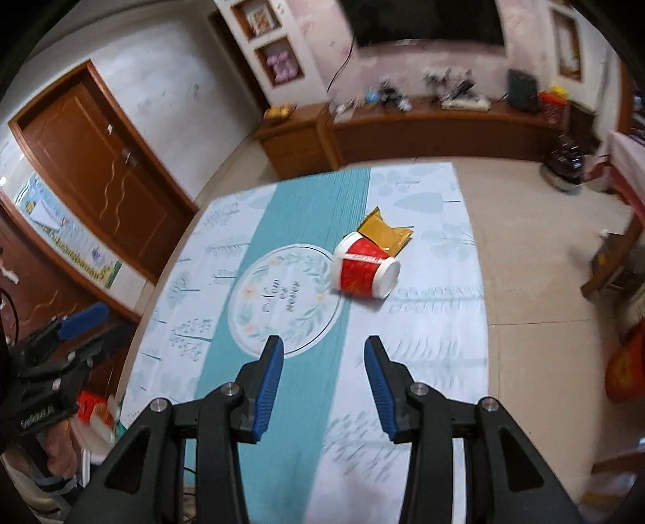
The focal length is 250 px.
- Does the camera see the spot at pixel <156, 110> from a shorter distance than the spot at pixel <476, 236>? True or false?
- false
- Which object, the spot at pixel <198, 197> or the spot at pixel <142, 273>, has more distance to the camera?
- the spot at pixel <198, 197>
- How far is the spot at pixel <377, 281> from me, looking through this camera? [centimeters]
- 28.4 centimetres
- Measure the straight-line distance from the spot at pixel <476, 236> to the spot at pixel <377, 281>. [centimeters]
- 102.8 centimetres
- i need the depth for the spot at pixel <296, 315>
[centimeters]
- 34.8 centimetres
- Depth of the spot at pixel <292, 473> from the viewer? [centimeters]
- 22.5 centimetres
